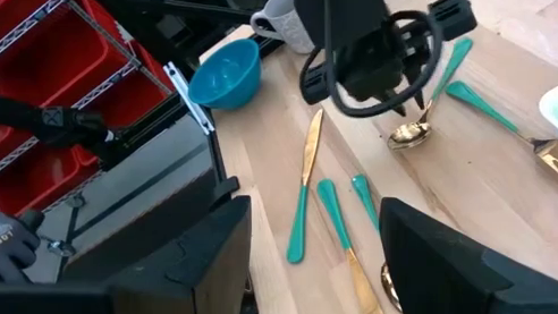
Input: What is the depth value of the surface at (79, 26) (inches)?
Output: Close to 60.4 in.
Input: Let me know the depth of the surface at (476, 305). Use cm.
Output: Close to 6.3 cm.
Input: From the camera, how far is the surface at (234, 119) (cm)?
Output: It's 66.6 cm away.
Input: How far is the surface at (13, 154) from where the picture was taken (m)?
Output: About 1.738 m.
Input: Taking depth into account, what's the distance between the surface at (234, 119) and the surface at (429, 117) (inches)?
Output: Somewhere around 13.6 in.
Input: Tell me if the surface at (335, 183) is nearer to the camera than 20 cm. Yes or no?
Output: No
